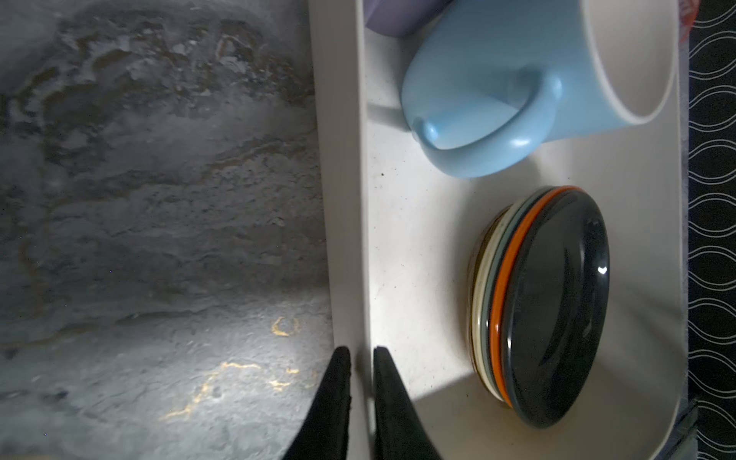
For the fingertips to be even with the orange plate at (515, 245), the arm must advance 2.5 inches.
To center on the orange plate, the arm must translate right.
